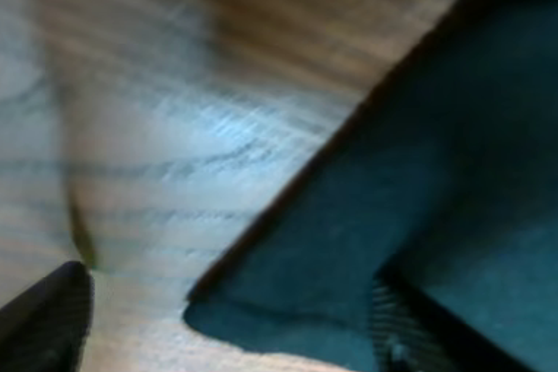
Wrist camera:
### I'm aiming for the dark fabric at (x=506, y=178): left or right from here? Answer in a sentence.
Measured against the claw, the dark fabric at (x=506, y=178) lies right.

